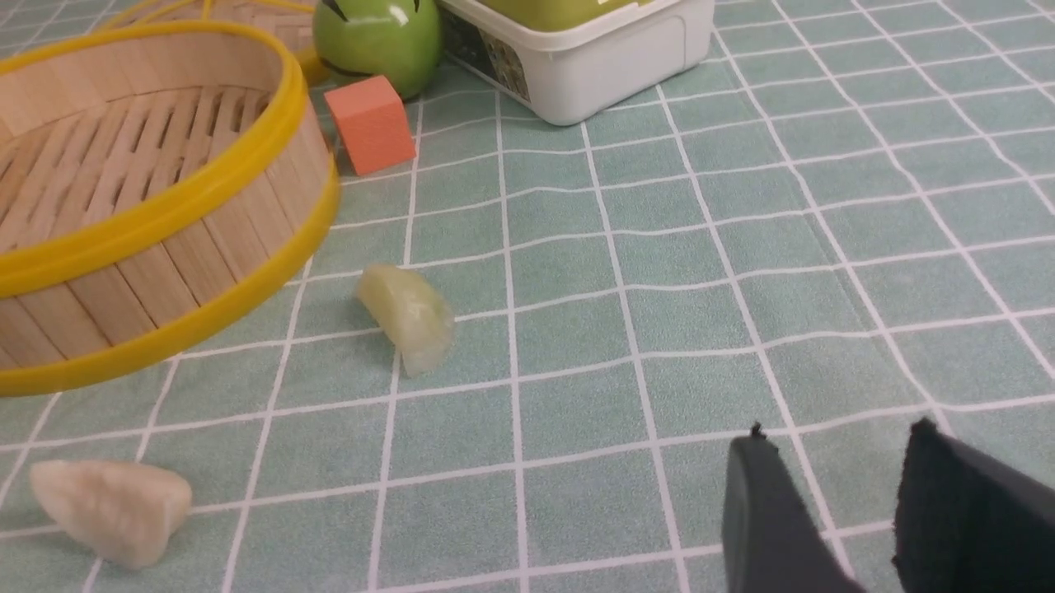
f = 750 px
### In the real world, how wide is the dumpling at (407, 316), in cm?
Approximately 2.8 cm.

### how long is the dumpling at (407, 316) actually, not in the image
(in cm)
Roughly 5.0 cm at its longest.

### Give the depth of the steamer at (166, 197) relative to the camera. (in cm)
Roughly 29.7 cm.

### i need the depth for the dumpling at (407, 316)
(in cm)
About 30.2 cm.

